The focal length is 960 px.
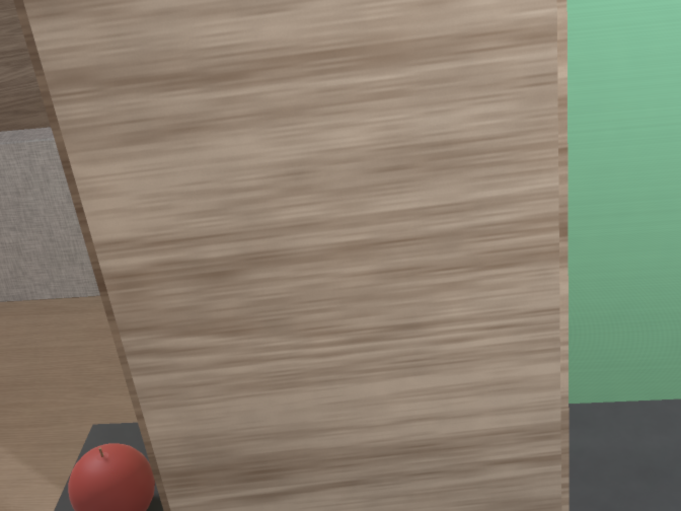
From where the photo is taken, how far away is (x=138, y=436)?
3.521 ft

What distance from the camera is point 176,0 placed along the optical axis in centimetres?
52.8

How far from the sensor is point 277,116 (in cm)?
56.3

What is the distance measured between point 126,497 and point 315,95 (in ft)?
1.70

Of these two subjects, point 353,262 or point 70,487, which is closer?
point 353,262

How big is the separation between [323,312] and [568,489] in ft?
0.81

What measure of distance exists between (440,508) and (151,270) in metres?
0.29

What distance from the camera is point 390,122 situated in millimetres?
567

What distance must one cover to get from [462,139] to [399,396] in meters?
0.20

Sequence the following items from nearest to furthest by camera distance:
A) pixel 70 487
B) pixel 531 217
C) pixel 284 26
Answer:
pixel 284 26 → pixel 531 217 → pixel 70 487

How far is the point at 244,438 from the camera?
68.5cm

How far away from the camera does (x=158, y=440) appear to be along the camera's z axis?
0.68m

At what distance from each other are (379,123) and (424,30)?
0.06m

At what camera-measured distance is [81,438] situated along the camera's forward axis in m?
2.35

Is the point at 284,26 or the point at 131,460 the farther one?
the point at 131,460

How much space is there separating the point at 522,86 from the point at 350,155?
10.9 centimetres

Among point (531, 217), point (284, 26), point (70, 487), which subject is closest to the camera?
point (284, 26)

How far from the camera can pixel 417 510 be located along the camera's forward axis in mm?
725

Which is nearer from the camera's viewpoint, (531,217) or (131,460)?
(531,217)

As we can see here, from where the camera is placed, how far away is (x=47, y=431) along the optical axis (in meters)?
2.39

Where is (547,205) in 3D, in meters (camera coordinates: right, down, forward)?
(0.129, -0.031, 0.598)

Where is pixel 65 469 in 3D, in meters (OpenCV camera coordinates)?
(-0.648, 0.505, 2.253)

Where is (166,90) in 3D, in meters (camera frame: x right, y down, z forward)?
(-0.100, -0.095, 0.554)
